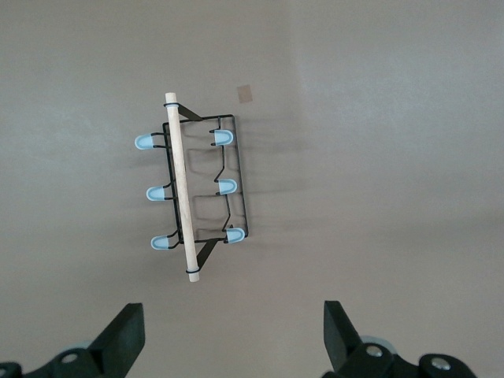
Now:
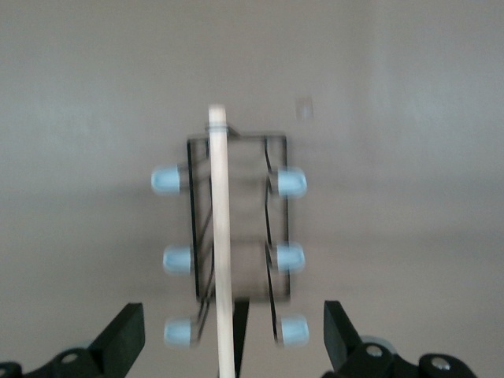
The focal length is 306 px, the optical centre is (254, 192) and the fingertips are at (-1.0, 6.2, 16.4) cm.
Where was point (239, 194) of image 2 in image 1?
[204, 160]
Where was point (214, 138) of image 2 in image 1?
[170, 112]
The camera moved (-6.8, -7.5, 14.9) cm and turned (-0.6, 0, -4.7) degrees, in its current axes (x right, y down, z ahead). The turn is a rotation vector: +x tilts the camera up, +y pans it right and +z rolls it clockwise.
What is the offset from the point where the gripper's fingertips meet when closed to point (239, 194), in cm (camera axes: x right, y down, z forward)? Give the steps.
Same point in image 1: (204, 160)
Lens distortion: small
Corrected for the turn = (204, 160) rotated by (0.6, 0, 4.7) degrees = (207, 153)
Shift in y = 153 - 194 = -41 px
Pixels from centre = 153 - 192 = -39 px
Depth = (focal length × move down - pixels from centre × move ahead) / shift = (306 × (-7.5) - (-39) × 14.9) / (-41) = (-2295 - (-581.1)) / (-41) = -1713.9 / (-41) = 41.8 cm
Right of the camera = (x - centre x) × depth / focal length = (239 - 254) × 41.8 / 306 = -2.0 cm
Down from the camera = (y - centre y) × depth / focal length = (194 - 192) × 41.8 / 306 = 0.3 cm
Offset = (right, down, depth) - fingertips = (-2.0, 0.3, 41.8) - (-1.0, 6.2, 16.4) = (-1.0, -5.9, 25.4) cm
Between the fingers? no
